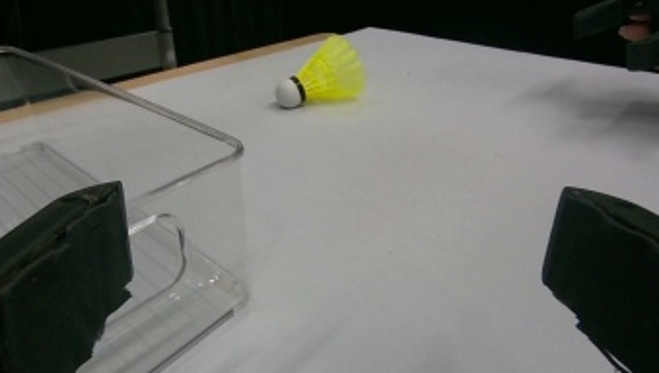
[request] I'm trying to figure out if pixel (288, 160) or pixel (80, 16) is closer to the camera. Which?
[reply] pixel (288, 160)
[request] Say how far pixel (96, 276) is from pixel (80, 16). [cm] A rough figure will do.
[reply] 184
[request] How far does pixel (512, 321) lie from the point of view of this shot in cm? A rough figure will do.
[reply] 19
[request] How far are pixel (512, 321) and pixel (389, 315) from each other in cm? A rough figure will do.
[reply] 5
